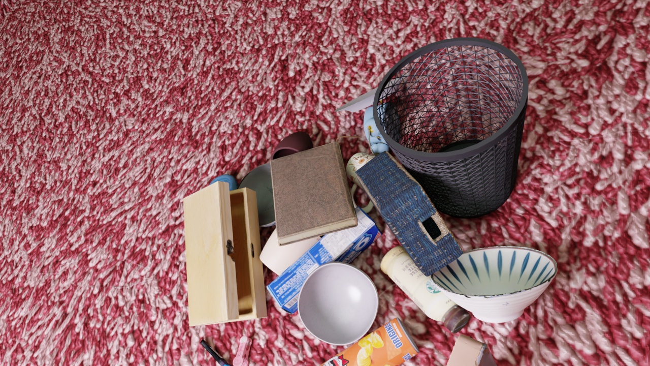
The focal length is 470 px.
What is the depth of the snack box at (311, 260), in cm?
85.4
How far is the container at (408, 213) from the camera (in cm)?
75.7
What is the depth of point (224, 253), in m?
0.81
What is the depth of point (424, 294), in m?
0.73
